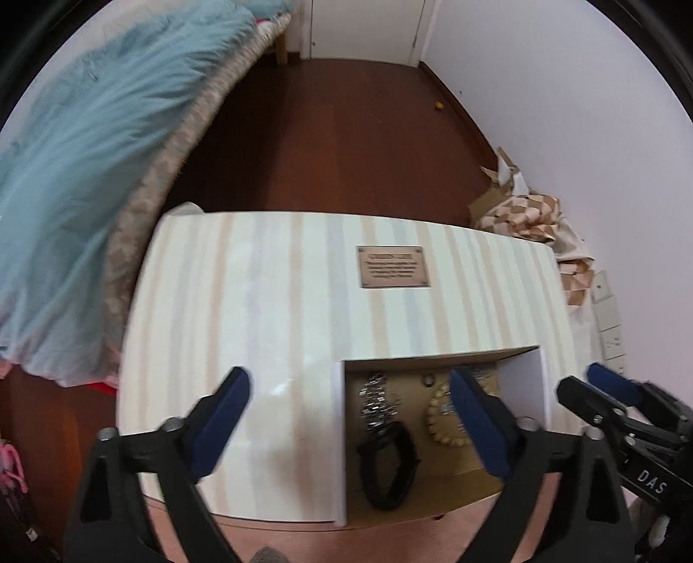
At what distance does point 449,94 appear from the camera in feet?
4.031

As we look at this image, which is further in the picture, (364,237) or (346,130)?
(346,130)

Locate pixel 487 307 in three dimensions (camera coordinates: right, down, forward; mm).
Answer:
(156, 16, 270)

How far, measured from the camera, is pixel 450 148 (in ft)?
3.507

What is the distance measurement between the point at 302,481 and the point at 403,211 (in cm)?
85.5

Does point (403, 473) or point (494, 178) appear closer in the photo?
point (403, 473)

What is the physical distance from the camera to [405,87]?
1.306 m

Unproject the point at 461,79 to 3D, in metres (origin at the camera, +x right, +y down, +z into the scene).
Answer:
(0.665, -1.261, 1.074)

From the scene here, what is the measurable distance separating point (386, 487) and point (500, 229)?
643 millimetres

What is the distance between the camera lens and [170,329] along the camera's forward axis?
0.743ft

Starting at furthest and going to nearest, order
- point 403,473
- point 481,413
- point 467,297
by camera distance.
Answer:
point 467,297 → point 403,473 → point 481,413

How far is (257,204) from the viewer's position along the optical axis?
829mm

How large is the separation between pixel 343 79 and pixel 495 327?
173.5cm

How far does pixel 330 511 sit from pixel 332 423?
89 mm

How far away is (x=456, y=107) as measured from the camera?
1.194 m

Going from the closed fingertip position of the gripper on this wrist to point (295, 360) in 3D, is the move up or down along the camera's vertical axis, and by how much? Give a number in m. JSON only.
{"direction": "down", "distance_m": 0.026}

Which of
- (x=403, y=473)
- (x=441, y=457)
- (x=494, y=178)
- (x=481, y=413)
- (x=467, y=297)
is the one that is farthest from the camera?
(x=494, y=178)

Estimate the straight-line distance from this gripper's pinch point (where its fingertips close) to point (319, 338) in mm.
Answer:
114

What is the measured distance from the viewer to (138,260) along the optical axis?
0.316 m

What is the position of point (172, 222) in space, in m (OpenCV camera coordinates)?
(-0.222, -0.090, 0.273)

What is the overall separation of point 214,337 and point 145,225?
25.7 centimetres

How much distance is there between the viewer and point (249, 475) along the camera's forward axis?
0.609ft

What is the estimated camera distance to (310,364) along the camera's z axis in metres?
0.232

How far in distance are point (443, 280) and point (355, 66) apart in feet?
6.512

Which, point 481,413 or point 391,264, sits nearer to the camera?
point 481,413

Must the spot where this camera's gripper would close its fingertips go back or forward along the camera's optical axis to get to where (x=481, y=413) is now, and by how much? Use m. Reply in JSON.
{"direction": "back", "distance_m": 0.053}

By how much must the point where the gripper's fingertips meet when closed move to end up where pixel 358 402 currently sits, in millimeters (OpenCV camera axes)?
(9, 60, 90)
